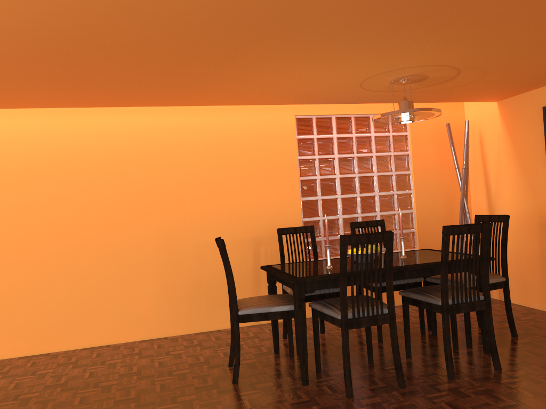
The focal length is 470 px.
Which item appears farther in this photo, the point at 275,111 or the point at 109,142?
the point at 275,111

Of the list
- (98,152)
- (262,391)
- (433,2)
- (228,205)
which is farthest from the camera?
(228,205)

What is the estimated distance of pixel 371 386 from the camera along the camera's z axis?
2442 millimetres

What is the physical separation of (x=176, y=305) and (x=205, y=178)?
3.38 ft

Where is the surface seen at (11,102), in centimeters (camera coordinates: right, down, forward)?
(-161, -63, 291)

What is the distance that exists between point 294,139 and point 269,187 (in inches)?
18.2

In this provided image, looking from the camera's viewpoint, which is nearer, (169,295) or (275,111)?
(169,295)

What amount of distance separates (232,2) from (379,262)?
4.61 ft

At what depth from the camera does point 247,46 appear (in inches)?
86.4

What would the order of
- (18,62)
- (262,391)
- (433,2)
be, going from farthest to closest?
1. (262,391)
2. (18,62)
3. (433,2)

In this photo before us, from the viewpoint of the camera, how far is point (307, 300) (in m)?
3.05

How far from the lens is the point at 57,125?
3.52m

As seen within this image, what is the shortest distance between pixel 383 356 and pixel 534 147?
2.07 meters

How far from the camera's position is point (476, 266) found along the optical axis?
8.36 feet

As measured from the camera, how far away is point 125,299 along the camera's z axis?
3.62 metres

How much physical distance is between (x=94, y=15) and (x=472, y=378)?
2433 mm

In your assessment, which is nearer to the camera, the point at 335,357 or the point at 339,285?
the point at 339,285

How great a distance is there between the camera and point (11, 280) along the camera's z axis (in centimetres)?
342

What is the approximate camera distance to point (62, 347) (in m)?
3.50

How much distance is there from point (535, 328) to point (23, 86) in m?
3.56

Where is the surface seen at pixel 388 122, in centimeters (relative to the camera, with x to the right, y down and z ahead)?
(78, -55, 318)

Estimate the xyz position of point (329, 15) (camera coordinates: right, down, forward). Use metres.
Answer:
(0.23, -0.76, 1.90)

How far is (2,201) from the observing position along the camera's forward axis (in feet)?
11.2
